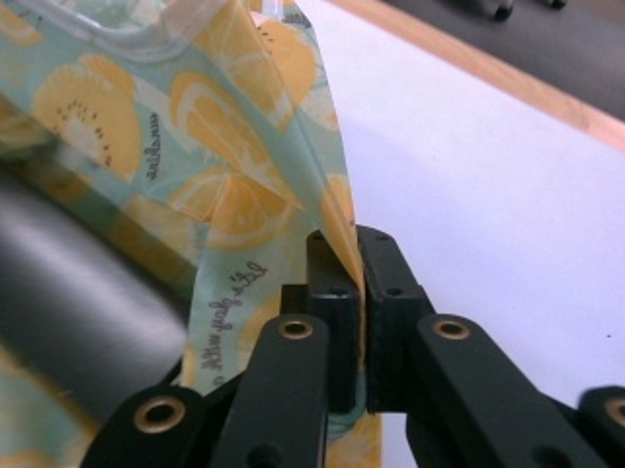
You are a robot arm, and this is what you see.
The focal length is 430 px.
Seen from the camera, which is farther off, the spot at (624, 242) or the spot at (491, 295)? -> spot at (624, 242)
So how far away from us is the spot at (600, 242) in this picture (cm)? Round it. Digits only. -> 28
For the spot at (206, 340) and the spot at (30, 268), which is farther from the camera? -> spot at (30, 268)
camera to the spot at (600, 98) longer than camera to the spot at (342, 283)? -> Yes.
